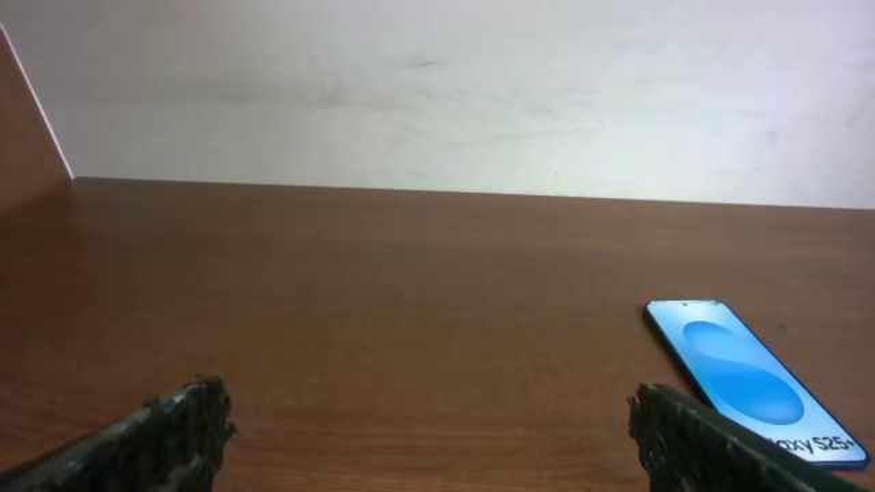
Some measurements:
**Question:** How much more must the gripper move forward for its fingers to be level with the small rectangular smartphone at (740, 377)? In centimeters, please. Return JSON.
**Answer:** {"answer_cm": 18.0}

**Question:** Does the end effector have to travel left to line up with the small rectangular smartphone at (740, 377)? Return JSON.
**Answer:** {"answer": false}

